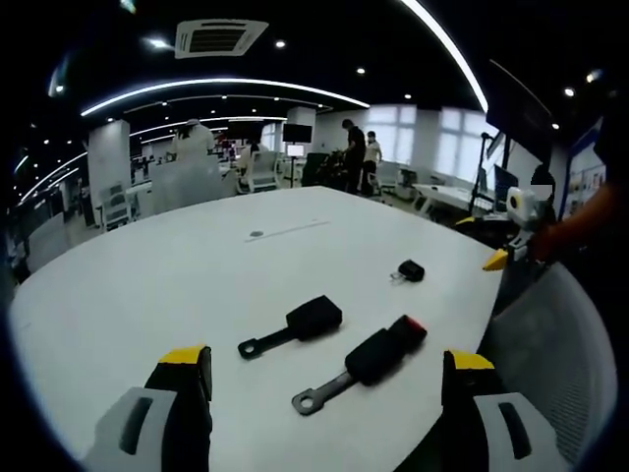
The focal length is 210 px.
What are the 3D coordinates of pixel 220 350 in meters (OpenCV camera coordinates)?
(-0.140, 0.135, 0.235)

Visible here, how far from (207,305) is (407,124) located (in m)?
4.934

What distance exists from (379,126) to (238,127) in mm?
3518

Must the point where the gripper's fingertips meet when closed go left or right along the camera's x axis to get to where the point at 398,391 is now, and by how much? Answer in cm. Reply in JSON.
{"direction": "right", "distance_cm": 8.7}

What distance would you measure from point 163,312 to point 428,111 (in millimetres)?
4944

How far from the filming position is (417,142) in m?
3.668

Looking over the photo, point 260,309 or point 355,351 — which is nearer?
point 355,351

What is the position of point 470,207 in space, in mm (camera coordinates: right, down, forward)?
(1275, -378, 1454)

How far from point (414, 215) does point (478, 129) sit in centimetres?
376.0

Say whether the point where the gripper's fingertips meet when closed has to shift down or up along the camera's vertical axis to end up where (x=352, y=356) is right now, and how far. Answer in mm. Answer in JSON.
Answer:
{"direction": "down", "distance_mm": 68}

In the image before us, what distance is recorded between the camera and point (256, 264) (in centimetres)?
43.7

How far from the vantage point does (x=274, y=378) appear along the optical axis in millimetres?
212

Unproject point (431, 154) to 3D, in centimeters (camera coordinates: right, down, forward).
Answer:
(220.7, -196.9, 349.4)

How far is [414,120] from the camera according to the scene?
356.5 cm

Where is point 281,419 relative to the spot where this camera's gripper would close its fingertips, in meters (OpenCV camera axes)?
(-0.048, 0.120, 0.049)

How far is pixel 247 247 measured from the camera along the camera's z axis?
1.643ft

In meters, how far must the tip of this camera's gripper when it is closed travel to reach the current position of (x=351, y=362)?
0.131

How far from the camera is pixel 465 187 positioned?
312.5 cm

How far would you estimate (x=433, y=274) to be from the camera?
432mm

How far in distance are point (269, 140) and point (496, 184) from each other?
18.437ft

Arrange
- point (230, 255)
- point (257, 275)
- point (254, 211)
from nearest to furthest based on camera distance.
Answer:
point (257, 275) → point (230, 255) → point (254, 211)

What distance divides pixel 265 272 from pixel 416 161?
14.497 feet

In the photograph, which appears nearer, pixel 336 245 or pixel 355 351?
pixel 355 351

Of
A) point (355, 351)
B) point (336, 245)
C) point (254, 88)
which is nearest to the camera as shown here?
point (355, 351)

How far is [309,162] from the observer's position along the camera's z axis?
3.038 meters

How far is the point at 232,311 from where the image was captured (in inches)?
12.03
